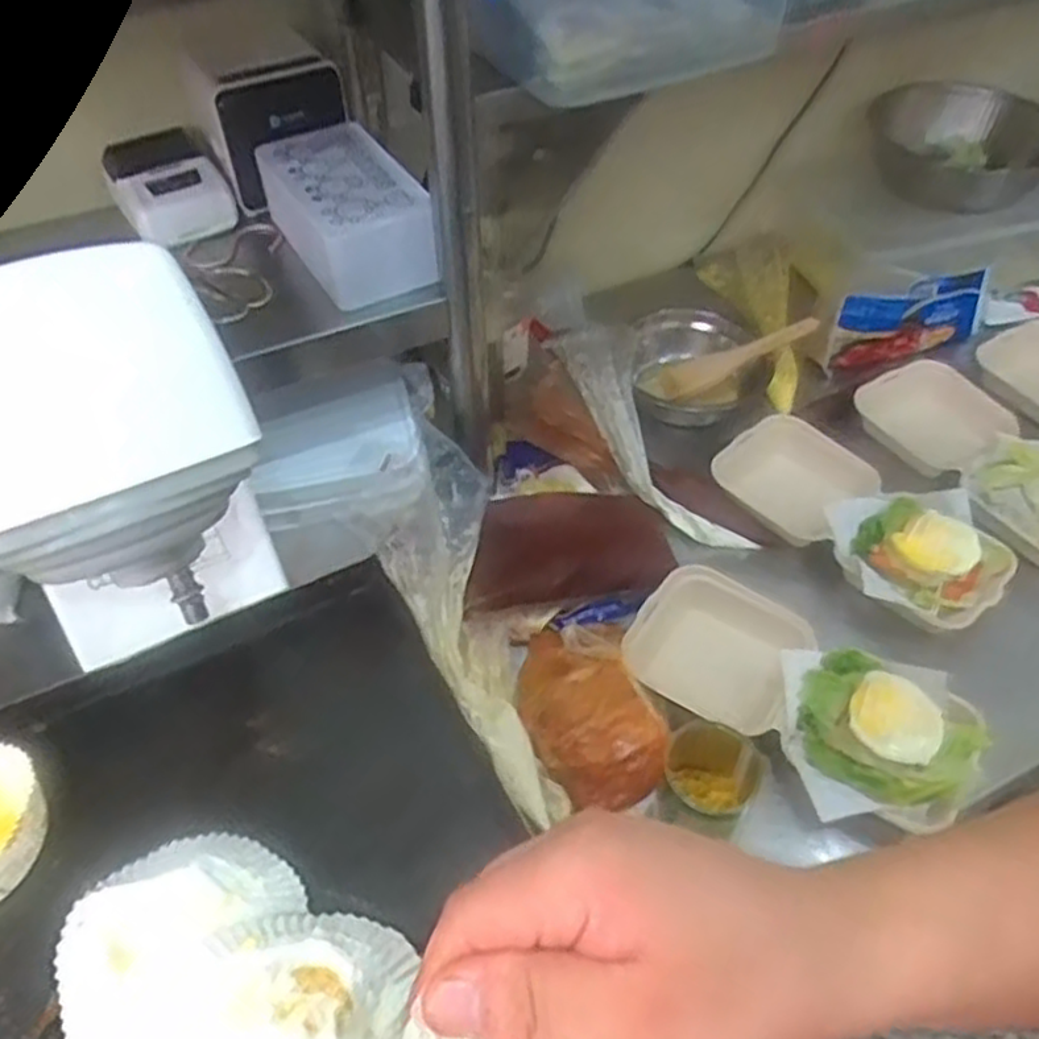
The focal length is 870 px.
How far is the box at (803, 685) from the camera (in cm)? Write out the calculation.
Edge pixels: (624, 634), (974, 792)
Actual size ~ 34.2 cm
Size in pixels = sqrt((974 - 624)**2 + (792 - 634)**2) = 384 px
Distance = focal length * actual size / size in pixels = 870 * 34.2 / 384 = 77.5 cm
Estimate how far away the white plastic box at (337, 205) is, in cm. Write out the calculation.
Edge pixels: (327, 127), (377, 303)
Actual size ~ 15.9 cm
Size in pixels = sqrt((377 - 327)**2 + (303 - 127)**2) = 183 px
Distance = focal length * actual size / size in pixels = 870 * 15.9 / 183 = 75.6 cm
